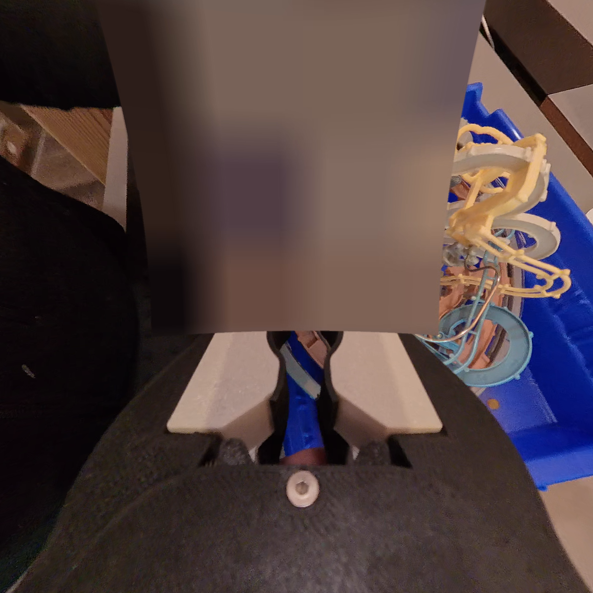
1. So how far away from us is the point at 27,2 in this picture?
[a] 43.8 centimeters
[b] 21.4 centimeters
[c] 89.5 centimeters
b
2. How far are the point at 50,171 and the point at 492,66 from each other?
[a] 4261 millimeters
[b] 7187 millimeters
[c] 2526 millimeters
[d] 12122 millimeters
c
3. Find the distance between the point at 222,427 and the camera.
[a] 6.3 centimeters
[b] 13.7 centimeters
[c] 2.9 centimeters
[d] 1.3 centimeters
a
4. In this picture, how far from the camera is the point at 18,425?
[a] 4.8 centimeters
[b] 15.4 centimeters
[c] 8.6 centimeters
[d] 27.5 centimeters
b
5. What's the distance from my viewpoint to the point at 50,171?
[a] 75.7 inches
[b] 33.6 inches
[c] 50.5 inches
a
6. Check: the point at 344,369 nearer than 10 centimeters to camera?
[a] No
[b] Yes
b
